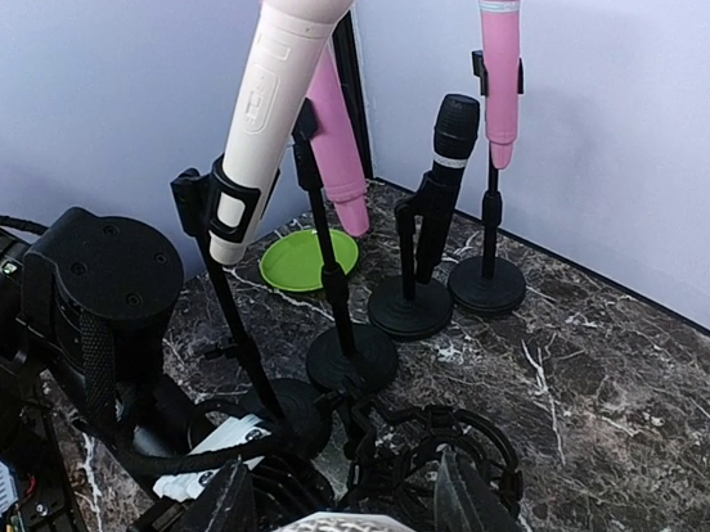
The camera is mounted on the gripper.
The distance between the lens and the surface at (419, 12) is 602 mm.
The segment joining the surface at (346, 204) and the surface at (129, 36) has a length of 450 mm.
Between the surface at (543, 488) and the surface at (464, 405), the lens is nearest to the surface at (543, 488).
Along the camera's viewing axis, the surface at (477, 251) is 651 mm out.
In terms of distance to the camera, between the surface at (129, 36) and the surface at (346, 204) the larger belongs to the surface at (129, 36).
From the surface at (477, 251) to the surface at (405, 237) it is 199 mm.
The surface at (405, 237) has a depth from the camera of 500 mm.
